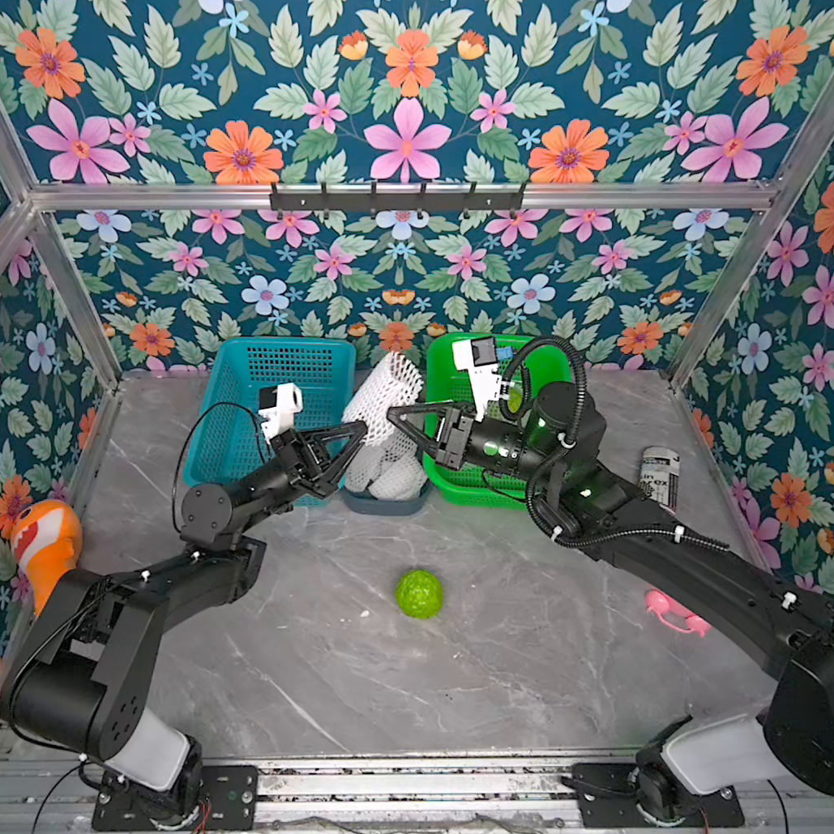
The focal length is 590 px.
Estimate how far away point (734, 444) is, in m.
1.099
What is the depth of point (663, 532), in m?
0.529
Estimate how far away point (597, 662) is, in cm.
86.0
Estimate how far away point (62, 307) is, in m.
1.091
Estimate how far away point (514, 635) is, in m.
0.889
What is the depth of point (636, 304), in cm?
113.5
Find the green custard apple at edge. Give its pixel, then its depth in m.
(421, 594), 0.870 m
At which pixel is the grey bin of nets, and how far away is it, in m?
(362, 504), 1.023 m
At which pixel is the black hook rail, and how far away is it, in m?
(508, 199), 0.936 m
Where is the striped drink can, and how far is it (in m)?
(661, 464), 1.041 m
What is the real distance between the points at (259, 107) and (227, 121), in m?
0.054
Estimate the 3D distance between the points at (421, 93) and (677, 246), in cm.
53.1
